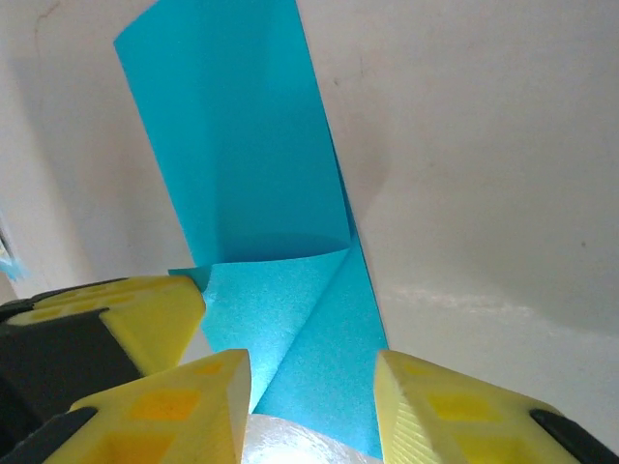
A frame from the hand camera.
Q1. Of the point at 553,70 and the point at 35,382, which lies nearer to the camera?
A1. The point at 553,70

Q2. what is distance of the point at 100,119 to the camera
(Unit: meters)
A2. Approx. 0.20 m

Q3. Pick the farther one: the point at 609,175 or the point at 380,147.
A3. The point at 380,147

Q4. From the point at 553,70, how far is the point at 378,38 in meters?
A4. Approx. 0.04 m

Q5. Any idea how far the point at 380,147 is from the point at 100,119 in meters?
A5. Approx. 0.17 m

